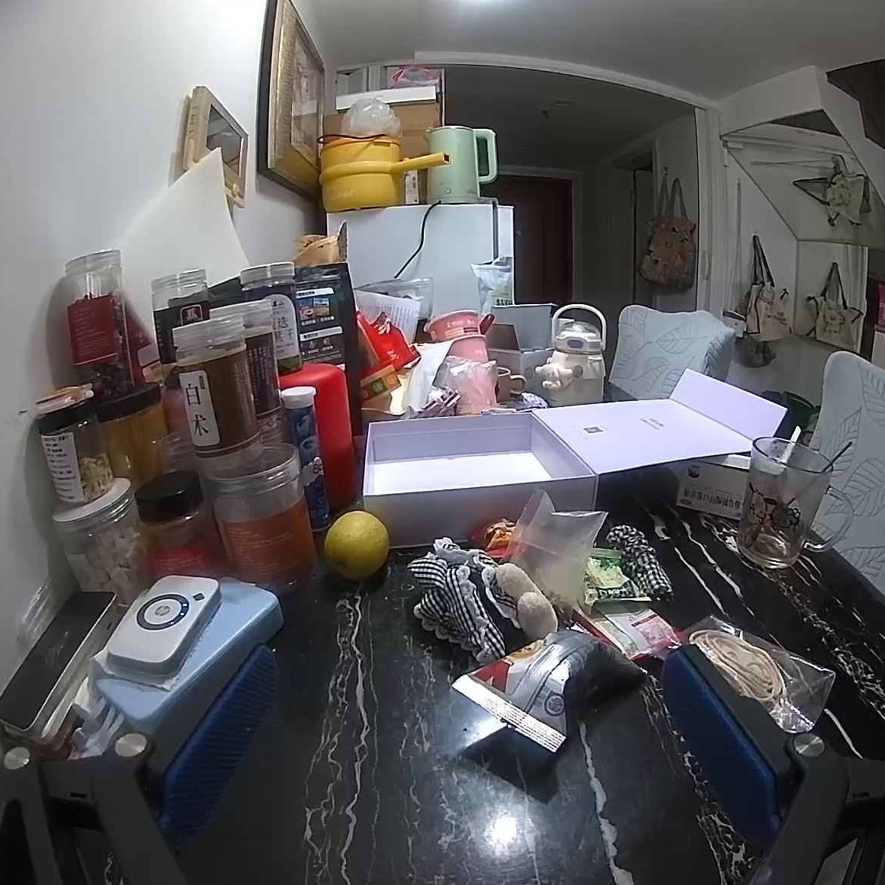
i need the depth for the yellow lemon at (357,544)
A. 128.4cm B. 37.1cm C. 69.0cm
B. 37.1cm
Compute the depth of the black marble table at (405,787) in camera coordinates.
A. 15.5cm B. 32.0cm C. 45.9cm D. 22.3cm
D. 22.3cm
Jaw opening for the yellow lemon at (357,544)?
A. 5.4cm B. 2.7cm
A. 5.4cm
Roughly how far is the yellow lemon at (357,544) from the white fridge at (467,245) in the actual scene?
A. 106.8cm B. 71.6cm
A. 106.8cm
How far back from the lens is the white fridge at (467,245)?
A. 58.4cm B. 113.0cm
B. 113.0cm
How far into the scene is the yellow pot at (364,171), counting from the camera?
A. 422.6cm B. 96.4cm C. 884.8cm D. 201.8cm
B. 96.4cm
